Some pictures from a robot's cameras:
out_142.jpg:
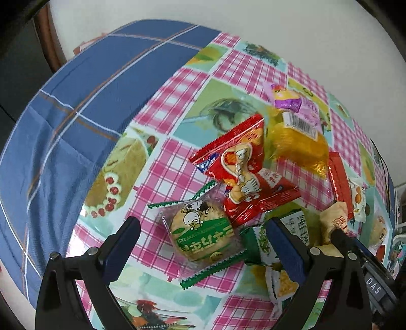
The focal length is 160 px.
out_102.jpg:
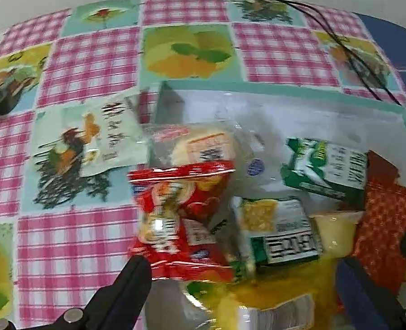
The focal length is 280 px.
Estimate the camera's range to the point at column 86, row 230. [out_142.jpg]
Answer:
Maybe 115 mm.
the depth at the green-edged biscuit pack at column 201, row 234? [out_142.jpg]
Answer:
It's roughly 114 mm from the lens.
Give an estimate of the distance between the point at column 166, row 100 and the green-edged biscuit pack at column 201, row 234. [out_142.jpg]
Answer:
153 mm
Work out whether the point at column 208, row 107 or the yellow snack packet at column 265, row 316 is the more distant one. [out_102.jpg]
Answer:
The point at column 208, row 107 is further away.
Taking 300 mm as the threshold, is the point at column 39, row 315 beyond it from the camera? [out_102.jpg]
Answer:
no
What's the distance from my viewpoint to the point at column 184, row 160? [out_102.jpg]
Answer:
I'd say 196 mm.
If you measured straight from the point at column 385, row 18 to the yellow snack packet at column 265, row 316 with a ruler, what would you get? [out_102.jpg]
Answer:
Just about 607 mm.
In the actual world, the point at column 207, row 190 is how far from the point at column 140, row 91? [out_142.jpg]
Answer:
151 mm or so.
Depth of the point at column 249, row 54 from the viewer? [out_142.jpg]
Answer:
The depth is 234 mm.
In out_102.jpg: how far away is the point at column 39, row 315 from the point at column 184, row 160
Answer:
The distance is about 179 mm.
